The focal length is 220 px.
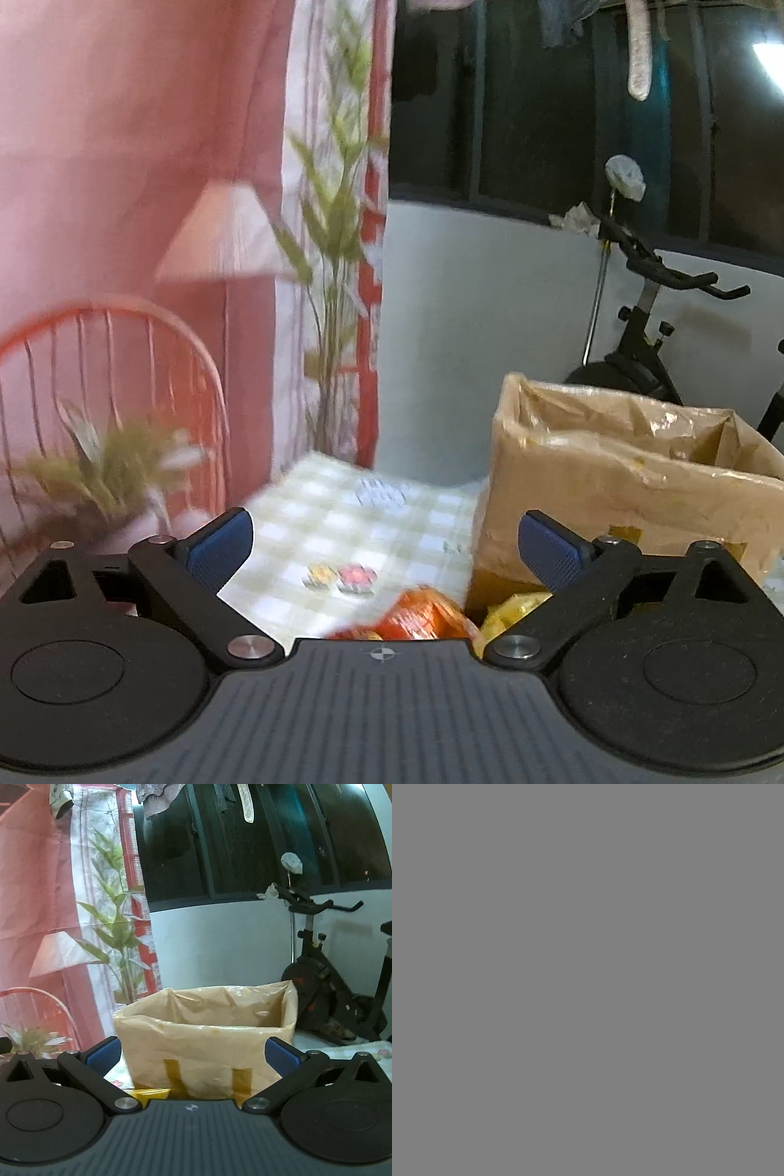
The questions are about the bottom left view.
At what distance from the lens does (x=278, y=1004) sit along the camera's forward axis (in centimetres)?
43.2

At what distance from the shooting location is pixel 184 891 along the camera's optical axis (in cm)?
152.6

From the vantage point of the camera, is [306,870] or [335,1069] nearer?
[335,1069]

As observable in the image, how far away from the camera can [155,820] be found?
1362 millimetres

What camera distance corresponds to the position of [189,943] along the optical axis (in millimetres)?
1406

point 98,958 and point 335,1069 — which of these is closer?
point 335,1069

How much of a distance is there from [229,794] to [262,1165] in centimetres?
146.3

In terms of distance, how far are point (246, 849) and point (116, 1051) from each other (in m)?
1.95

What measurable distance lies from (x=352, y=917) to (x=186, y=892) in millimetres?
1165

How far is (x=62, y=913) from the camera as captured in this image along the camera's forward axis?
626mm

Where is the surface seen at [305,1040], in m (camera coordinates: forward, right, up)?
(1.440, 0.785, -0.430)

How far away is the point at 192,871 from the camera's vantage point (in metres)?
1.53

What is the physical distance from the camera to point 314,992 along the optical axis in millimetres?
1294

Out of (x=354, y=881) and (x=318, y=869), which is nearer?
(x=354, y=881)

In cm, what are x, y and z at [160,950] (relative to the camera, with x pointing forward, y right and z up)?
(133.3, -21.0, 18.0)

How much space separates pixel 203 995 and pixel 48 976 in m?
0.48

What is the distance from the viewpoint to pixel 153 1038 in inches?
13.24

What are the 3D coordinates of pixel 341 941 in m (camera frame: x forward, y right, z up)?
(1.300, 0.997, 0.270)

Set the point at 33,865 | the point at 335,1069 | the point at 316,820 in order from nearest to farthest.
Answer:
1. the point at 335,1069
2. the point at 33,865
3. the point at 316,820

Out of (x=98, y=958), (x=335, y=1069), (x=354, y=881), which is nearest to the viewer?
(x=335, y=1069)

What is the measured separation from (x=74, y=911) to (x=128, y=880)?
0.33m

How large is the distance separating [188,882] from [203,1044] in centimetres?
147.4

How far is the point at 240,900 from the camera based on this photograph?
155.7cm
